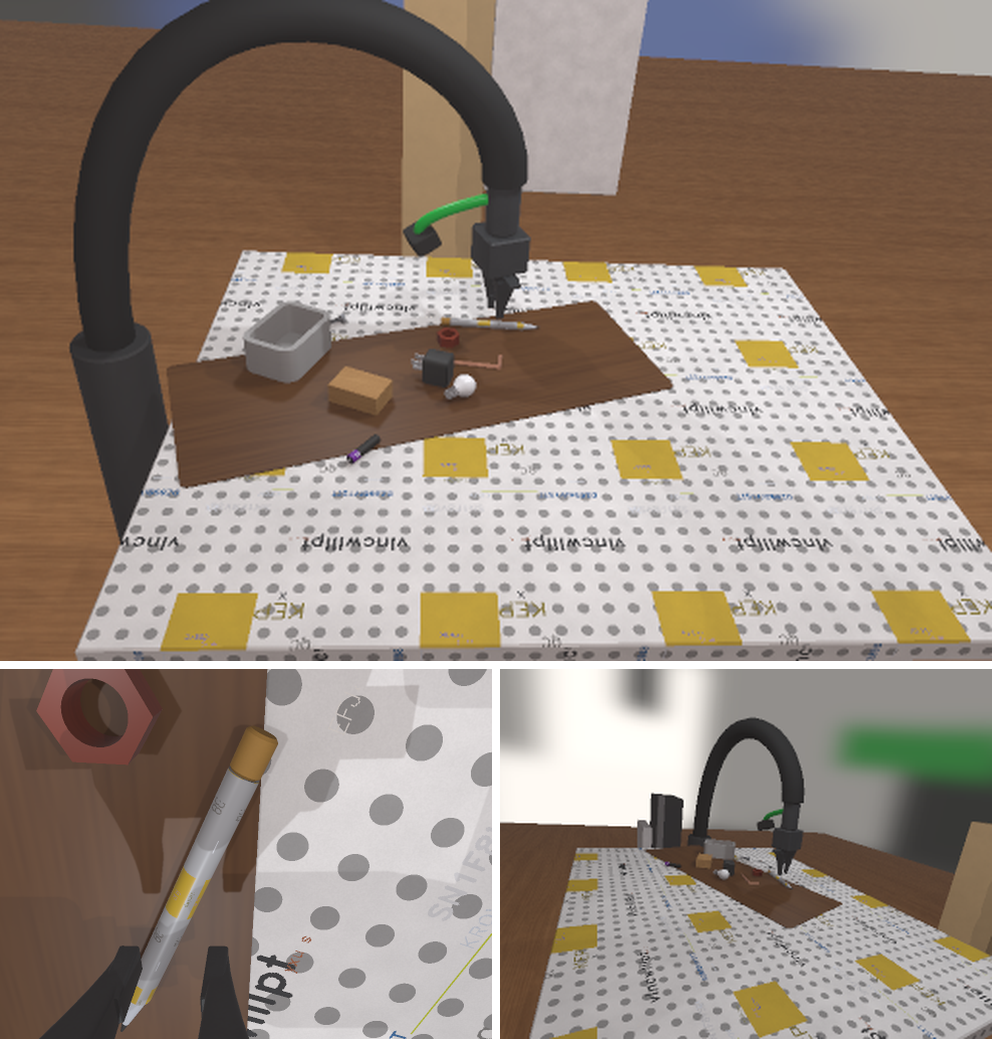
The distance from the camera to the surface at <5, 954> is 6.3 inches.
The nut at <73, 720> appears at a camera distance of 4.4 inches.
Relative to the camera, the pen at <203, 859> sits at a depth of 5.1 inches.
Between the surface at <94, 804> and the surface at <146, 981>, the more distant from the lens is the surface at <146, 981>.
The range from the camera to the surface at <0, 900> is 5.9 inches.
